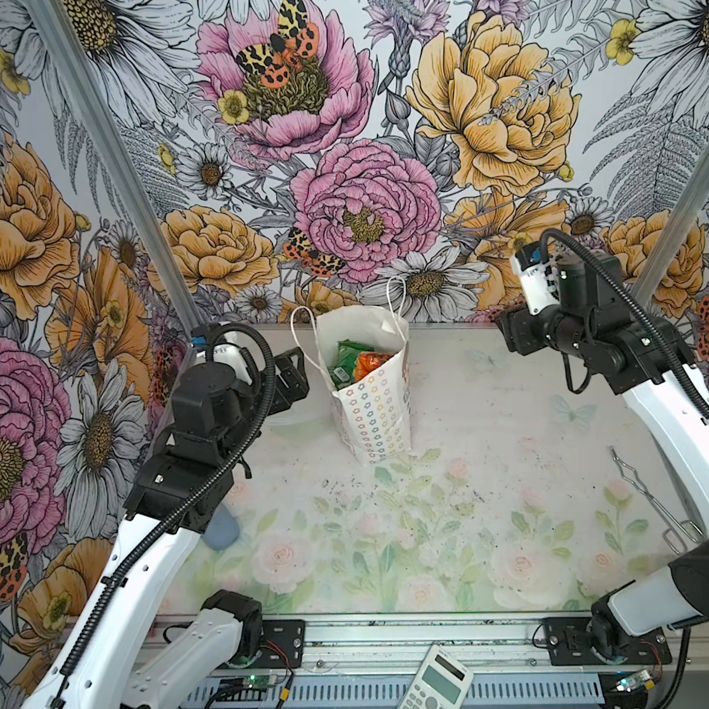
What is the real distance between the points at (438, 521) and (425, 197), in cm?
69.1
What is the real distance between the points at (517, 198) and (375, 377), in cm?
53.6
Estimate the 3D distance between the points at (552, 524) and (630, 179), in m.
0.745
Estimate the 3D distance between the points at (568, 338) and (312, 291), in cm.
78.4
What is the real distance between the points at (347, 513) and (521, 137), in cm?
83.3
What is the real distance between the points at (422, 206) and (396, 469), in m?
0.586
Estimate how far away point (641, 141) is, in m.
0.900
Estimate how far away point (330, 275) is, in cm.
115.0
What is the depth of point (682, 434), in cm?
44.6
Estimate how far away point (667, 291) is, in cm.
108.8
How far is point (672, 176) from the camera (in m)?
0.957
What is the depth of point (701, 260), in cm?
97.3
